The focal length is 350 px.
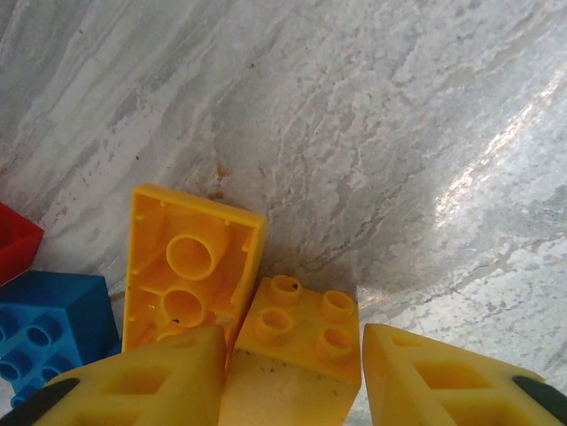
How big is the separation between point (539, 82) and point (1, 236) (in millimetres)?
160

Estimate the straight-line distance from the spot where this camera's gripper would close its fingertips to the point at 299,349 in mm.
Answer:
8

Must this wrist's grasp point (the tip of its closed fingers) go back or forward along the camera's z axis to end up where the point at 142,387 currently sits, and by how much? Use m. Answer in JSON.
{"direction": "back", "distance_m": 0.021}

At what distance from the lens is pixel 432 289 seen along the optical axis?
0.339 feet

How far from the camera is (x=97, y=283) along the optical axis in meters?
0.12

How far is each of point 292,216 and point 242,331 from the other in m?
0.04

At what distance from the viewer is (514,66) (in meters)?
0.08

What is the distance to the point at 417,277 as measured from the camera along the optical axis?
10.3 centimetres

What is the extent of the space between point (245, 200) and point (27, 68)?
2.87 inches

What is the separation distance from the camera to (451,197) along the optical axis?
0.09 m

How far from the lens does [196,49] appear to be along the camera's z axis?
0.09m

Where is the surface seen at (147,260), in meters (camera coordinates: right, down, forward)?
(-0.038, 0.013, 0.095)

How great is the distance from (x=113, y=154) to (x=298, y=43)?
63mm

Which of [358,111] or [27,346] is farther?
[27,346]

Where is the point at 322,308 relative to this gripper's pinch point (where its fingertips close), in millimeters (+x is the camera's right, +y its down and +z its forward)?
(8, -8, 7)

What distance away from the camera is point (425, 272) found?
10.2 centimetres

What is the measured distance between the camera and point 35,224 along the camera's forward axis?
11.8cm

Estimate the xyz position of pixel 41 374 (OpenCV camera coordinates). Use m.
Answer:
(-0.083, 0.054, 0.115)

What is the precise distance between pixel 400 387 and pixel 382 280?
0.147 feet

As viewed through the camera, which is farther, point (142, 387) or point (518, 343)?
point (518, 343)

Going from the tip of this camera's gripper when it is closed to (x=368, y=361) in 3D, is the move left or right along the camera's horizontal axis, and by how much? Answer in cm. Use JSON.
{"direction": "right", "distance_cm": 1.8}

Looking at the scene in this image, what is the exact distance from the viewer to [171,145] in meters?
0.10

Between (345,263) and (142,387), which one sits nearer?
(142,387)

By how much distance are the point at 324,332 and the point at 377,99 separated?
60 millimetres

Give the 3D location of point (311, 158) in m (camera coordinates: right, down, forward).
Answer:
(0.006, -0.015, 0.095)
